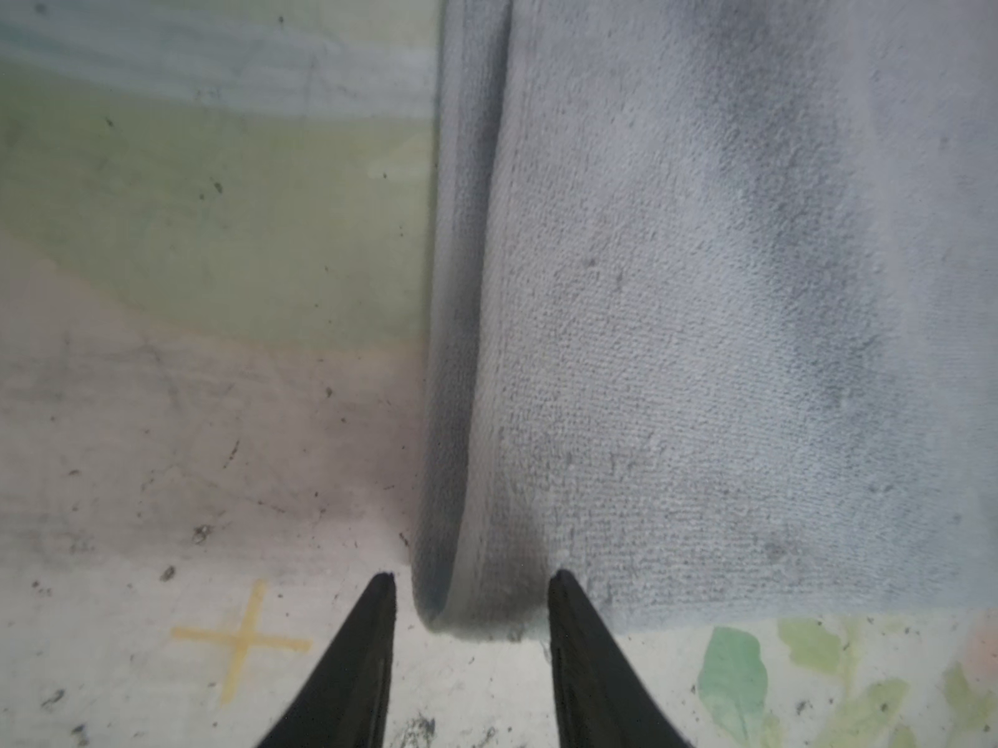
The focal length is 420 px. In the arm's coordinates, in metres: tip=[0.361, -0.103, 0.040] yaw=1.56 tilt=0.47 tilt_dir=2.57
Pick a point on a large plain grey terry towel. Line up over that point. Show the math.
Large plain grey terry towel: pixel (757, 396)
Going straight down, the gripper lands at: (454, 565)
Gap right in the picture: about 0.085 m
Gap up in the picture: about 0.040 m
Picture right, in the arm's axes = (cos(yaw), sin(yaw)) = (cos(1.56), sin(1.56)) = (0.011, 1.000)
Picture up, in the arm's axes = (-sin(yaw), cos(yaw)) = (-1.000, 0.011)
Move = gap right * picture right + gap up * picture up = 0.085 * (0.011, 1.000) + 0.040 * (-1.000, 0.011) = (-0.039, 0.085) m
New position = tip + move = (0.361, -0.103) + (-0.039, 0.085) = (0.322, -0.018) m
Distance to move = sqrt((-0.039)^2 + 0.085^2) = 0.094 m
Lined up to begin with (within 0.02 m)? 0.094 >= 0.02, so no
